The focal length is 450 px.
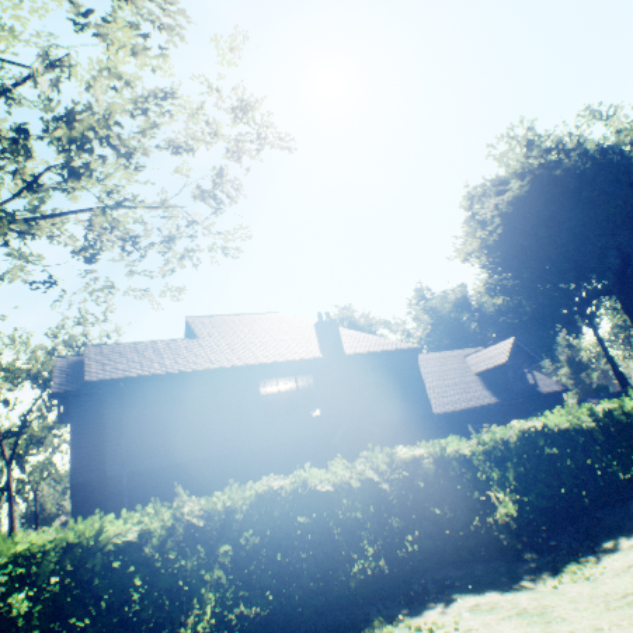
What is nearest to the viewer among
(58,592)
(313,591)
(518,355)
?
(58,592)

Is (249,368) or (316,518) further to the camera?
(249,368)

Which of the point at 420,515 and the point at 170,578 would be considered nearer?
the point at 170,578

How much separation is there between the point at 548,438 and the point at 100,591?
36.1 feet

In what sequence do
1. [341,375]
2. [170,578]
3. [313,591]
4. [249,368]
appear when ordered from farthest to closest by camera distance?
[341,375] → [249,368] → [313,591] → [170,578]

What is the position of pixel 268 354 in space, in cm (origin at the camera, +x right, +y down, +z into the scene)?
(-227, 170, 2128)

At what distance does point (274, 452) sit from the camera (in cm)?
1939

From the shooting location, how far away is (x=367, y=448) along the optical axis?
67.6 ft

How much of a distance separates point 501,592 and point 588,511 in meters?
5.02

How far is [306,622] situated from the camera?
27.5ft

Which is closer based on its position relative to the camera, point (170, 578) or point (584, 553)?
point (170, 578)

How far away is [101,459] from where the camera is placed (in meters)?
17.1

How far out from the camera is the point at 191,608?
792 cm

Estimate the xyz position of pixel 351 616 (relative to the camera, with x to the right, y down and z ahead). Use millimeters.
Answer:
(575, 5035, 8136)

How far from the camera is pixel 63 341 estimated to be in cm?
3815

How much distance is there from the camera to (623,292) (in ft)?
164

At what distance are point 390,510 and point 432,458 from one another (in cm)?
155

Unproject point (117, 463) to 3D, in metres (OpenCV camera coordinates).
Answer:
(-7.30, 5.31, 16.77)

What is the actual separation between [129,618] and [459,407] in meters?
19.7

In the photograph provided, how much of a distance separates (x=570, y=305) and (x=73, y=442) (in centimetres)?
5384

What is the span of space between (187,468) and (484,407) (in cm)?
1551

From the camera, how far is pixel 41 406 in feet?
141

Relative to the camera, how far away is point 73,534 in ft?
25.4
